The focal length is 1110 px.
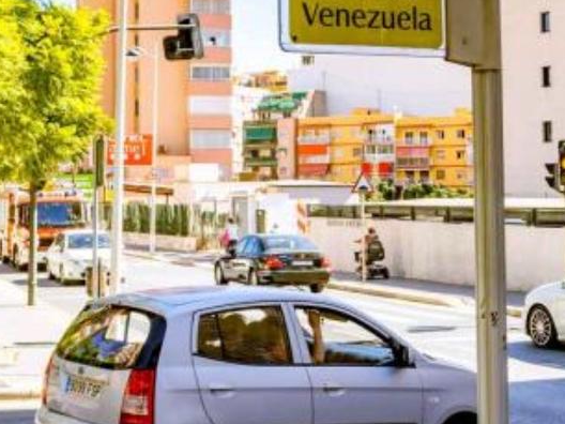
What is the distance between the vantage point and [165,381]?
758 cm

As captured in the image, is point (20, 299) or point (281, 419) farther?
point (20, 299)

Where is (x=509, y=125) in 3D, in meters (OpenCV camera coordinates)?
(11.44, -4.41, 57.81)

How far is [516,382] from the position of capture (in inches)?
568

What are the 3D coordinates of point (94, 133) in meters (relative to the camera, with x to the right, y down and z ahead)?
(-4.33, -1.81, 25.38)

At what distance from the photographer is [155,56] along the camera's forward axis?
3051 inches

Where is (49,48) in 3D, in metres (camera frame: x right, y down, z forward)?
(-4.75, -3.33, 22.28)

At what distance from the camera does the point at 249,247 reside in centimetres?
2977

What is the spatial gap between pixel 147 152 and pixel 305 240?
1474 cm

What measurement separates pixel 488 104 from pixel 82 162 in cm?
2850

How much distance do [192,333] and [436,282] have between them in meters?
24.6

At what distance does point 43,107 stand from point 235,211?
2700 cm

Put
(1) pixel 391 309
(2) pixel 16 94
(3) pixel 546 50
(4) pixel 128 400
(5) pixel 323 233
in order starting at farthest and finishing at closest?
(3) pixel 546 50 → (5) pixel 323 233 → (1) pixel 391 309 → (2) pixel 16 94 → (4) pixel 128 400

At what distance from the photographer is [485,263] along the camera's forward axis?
3.91m

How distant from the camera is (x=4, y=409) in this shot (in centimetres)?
1228

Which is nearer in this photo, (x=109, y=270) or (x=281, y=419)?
(x=281, y=419)

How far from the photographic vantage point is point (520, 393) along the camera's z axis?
1350 centimetres

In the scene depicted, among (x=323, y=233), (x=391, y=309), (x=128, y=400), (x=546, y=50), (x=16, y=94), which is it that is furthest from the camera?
(x=546, y=50)

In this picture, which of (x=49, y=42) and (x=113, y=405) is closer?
(x=113, y=405)

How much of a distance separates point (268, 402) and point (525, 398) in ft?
19.2

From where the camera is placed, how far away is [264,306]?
8.32 metres

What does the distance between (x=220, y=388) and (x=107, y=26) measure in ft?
63.0

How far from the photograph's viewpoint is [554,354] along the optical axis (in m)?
17.2
